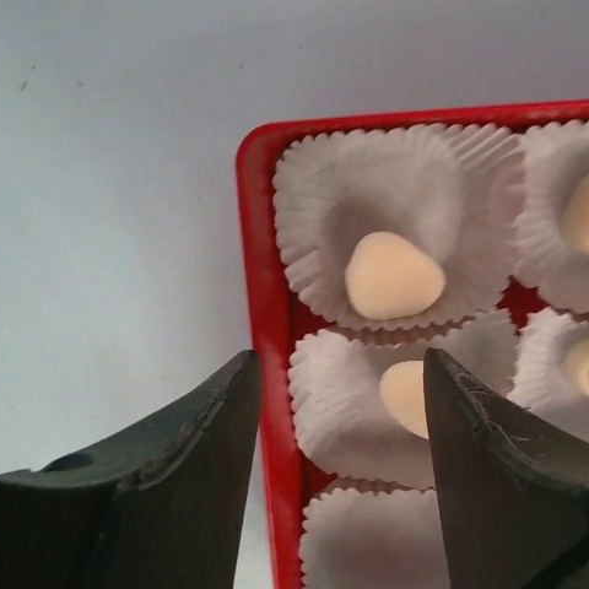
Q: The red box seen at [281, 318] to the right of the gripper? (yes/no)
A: no
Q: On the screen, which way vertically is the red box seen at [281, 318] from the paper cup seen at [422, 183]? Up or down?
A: down
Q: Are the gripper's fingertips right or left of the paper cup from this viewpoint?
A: left
